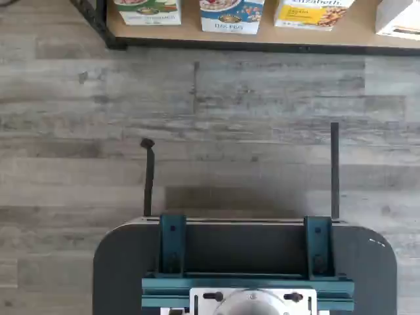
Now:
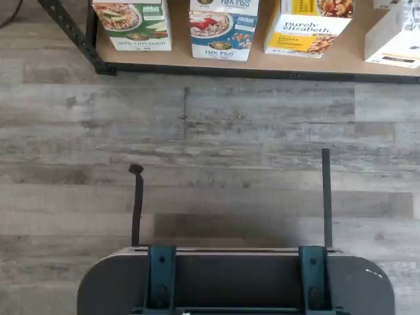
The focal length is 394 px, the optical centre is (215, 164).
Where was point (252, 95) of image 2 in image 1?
[261, 69]
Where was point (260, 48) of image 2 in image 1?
[270, 21]
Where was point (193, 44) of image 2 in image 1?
[202, 18]
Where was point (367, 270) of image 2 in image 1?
[370, 239]
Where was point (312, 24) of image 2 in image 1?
out of view
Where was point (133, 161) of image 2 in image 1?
[144, 136]
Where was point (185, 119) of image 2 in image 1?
[195, 93]
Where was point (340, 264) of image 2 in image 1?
[344, 234]
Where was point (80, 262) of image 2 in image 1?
[95, 232]
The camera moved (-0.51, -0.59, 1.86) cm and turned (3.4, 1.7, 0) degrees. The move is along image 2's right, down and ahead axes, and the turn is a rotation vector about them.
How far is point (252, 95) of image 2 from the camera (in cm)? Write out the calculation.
Same point in image 1: (261, 69)
Lens distortion: small
With the camera's turn undone = (261, 69) rotated by (-3.4, -1.7, 0) degrees = (249, 94)
Shift in x = 249 - 252 = -3 px, too small to triangulate
Depth: about 98.5 cm
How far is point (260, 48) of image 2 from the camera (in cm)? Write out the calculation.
Same point in image 1: (270, 21)
Lens distortion: small
With the camera's turn undone = (270, 21) rotated by (-3.4, -1.7, 0) degrees = (257, 47)
Shift in x = 257 - 260 = -3 px, too small to triangulate
Depth: about 91.5 cm
